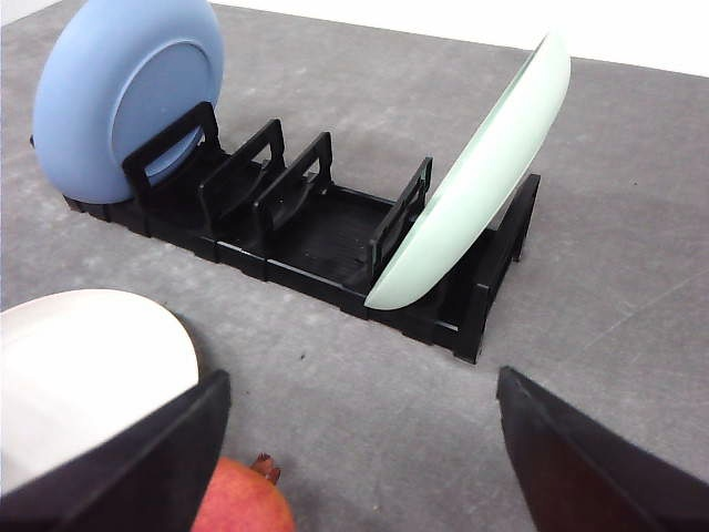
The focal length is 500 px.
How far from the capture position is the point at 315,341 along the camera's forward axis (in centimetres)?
35.9

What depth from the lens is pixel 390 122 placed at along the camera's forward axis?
1.808ft

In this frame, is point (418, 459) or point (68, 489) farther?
point (418, 459)

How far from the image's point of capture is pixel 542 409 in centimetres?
10.1

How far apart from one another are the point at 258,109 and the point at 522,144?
1.374 ft

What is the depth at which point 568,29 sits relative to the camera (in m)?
0.621

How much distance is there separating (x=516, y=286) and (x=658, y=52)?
0.408 metres

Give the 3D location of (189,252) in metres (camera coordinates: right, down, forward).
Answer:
(-0.148, -0.011, 0.427)

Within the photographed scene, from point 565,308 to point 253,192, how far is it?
0.273m

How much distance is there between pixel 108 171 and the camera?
1.263 feet

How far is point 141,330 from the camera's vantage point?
0.362 m

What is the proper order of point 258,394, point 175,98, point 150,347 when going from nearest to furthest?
point 258,394 → point 150,347 → point 175,98

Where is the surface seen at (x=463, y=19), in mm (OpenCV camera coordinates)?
(133, -327, 672)

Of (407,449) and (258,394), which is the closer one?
(407,449)

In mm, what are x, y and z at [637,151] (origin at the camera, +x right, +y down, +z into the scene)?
(268, -111, 494)

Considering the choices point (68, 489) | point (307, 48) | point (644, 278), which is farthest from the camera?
point (307, 48)

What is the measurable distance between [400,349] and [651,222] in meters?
0.249

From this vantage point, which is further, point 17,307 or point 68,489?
point 17,307

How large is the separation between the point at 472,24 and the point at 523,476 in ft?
2.227

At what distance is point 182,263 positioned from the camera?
0.419 metres

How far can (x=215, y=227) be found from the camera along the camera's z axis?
0.400 metres

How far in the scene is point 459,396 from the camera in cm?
32.5

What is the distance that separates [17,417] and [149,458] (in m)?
0.317
